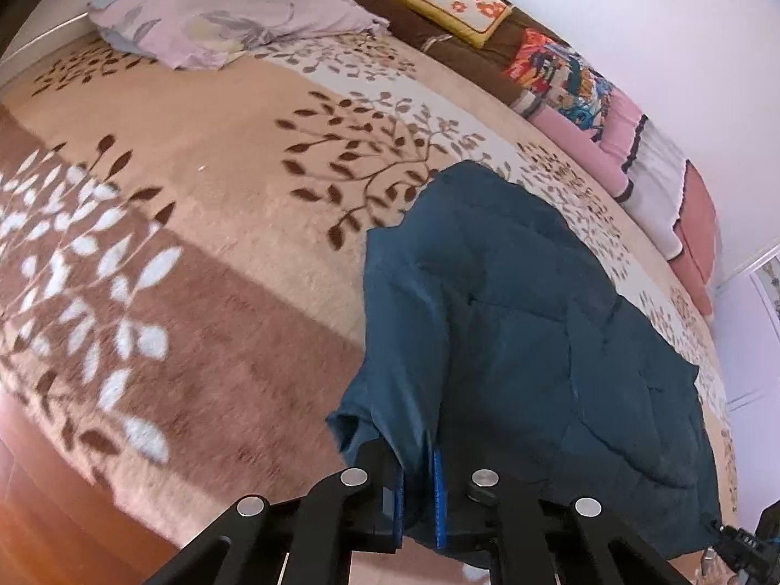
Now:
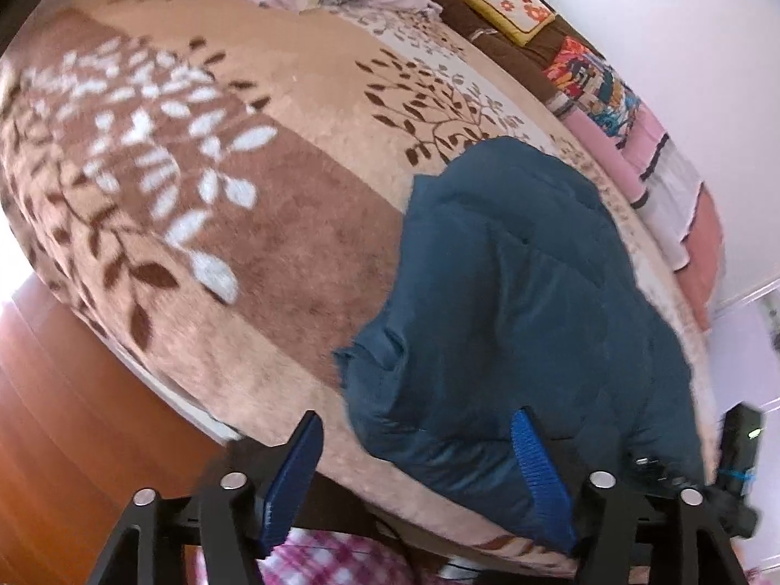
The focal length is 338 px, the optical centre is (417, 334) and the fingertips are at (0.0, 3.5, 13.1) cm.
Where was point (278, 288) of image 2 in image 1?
[203, 442]
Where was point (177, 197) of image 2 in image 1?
[99, 355]
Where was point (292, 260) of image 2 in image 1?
[212, 408]
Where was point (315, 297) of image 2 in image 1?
[239, 445]
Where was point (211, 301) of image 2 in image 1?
[148, 464]
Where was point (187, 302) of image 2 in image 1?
[130, 466]
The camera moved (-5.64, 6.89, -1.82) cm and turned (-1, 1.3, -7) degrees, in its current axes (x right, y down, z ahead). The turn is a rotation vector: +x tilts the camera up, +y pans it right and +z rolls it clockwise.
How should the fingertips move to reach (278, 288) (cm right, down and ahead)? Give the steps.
In image 1: (203, 442)
Lens distortion: too large to triangulate
Estimated depth ≈ 17.4 cm
Right of the camera ≈ -7.7 cm
Down from the camera ≈ -2.5 cm
From the fingertips = (right, down, depth) − fingertips = (-7.7, -2.5, 17.4) − (0.0, 3.5, 13.1) = (-7.7, -6.0, 4.3) cm
Between the fingers? no
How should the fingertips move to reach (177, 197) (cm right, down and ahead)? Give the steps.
In image 1: (99, 355)
Lens distortion: too large to triangulate
Estimated depth ≈ 14.9 cm
Right of the camera ≈ -14.1 cm
Down from the camera ≈ -8.1 cm
From the fingertips = (right, down, depth) − fingertips = (-14.1, -8.1, 14.9) − (0.0, 3.5, 13.1) = (-14.1, -11.6, 1.8) cm
Between the fingers? no
